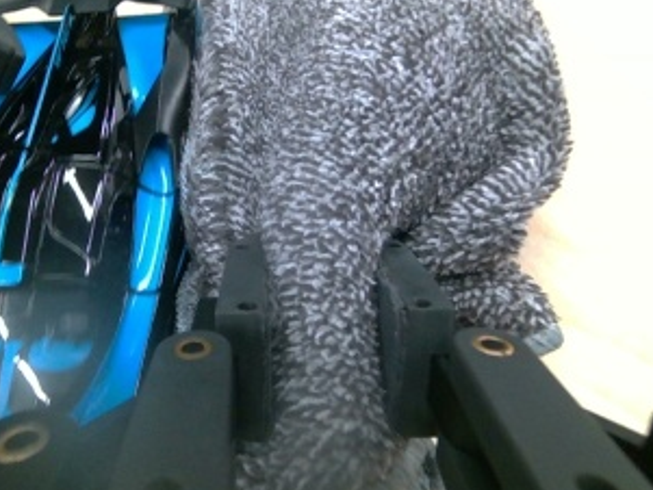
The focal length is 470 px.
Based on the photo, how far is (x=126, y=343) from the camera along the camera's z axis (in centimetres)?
9.5

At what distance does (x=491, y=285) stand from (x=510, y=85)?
0.039 m

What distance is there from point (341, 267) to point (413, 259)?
1.4 cm

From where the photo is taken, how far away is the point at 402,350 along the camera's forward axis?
0.074 m

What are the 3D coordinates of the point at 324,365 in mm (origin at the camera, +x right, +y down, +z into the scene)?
(-1, 19, 75)

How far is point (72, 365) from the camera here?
92 millimetres

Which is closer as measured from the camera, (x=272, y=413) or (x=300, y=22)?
(x=272, y=413)

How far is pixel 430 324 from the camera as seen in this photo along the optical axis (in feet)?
0.239

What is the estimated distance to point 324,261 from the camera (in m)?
0.081

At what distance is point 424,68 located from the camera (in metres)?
0.092

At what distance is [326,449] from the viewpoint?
7.2 centimetres

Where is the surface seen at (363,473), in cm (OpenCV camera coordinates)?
(0.5, 3.5, 7.3)

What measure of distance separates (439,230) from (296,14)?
5.3 cm

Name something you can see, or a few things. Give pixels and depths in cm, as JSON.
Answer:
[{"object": "bunched grey cloth", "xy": [378, 126], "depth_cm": 8.9}]

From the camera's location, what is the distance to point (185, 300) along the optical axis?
90mm

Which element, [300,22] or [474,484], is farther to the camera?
[300,22]

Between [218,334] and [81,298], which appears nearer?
[218,334]

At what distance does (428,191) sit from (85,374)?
78 millimetres
